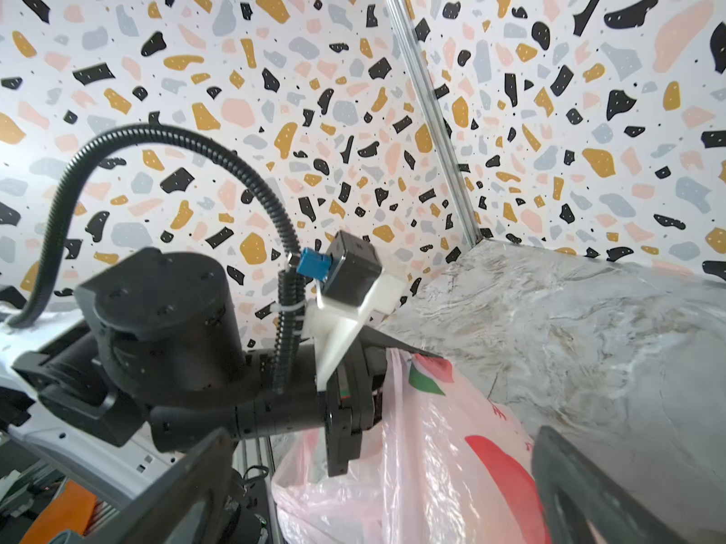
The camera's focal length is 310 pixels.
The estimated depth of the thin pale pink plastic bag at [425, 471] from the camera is 18.0 centimeters.
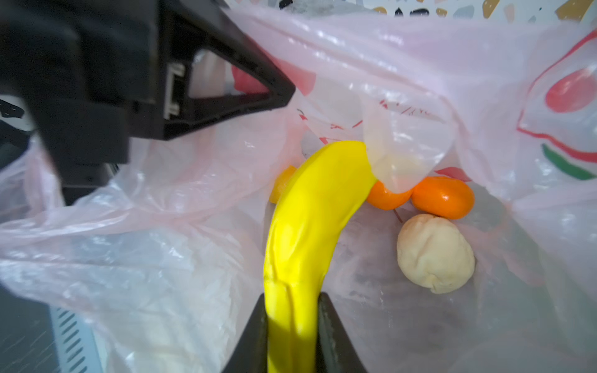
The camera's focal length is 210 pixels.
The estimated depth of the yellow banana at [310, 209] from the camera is 8.6 centimeters.
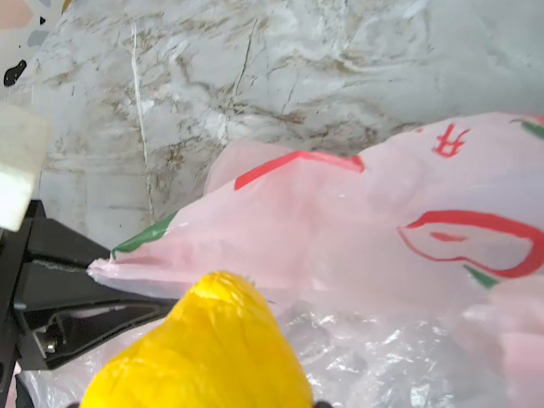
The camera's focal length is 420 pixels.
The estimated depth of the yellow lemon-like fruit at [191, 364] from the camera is 7.8 centimeters.
